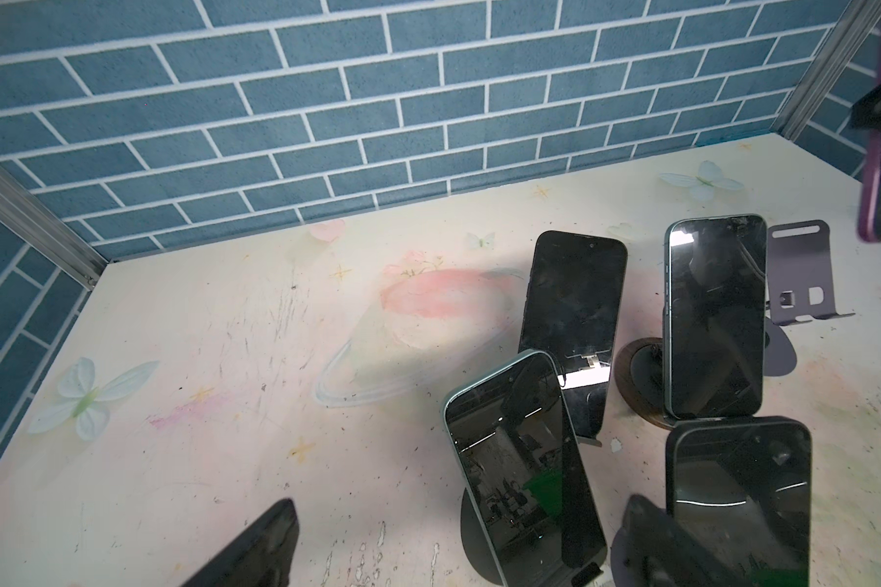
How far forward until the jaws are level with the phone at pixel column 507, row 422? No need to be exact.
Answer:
around 8 cm
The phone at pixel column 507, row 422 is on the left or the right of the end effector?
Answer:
right
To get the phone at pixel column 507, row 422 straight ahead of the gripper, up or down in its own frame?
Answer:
down
